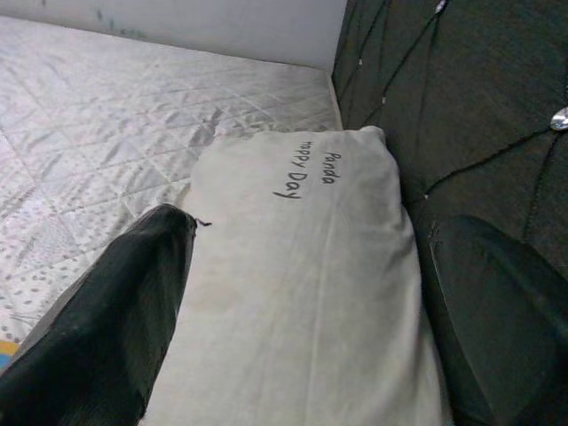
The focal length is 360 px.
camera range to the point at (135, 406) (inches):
3
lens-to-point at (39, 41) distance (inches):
46
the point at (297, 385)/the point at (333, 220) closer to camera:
point at (297, 385)
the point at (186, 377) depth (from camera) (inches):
11
